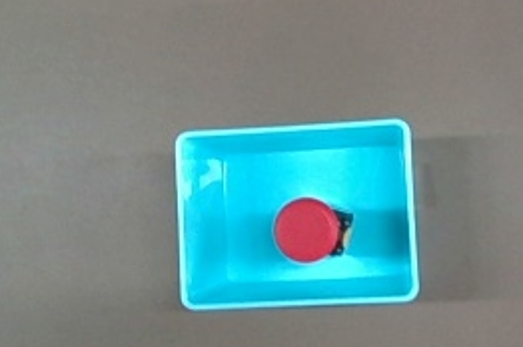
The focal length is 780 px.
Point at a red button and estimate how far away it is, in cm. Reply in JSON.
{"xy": [306, 232], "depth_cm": 45.3}
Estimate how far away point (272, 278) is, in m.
0.532
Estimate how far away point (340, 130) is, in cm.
47.7
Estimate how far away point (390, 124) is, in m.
0.462
